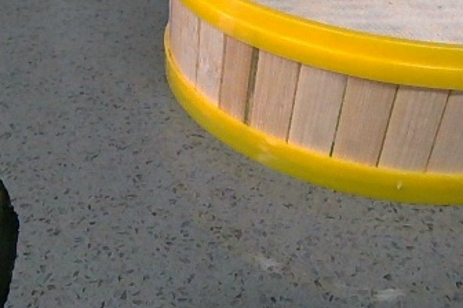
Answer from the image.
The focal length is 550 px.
Input: Tell me how much farther the gripper must advance to line up with the yellow-rimmed wooden steamer basket at 393,44. Use centimetres.
Output: ~9.2 cm
Input: If I wanted my jaws lined up with the yellow-rimmed wooden steamer basket at 393,44, how far would I slide sideways (centimetres)?
Output: 5.9 cm to the right
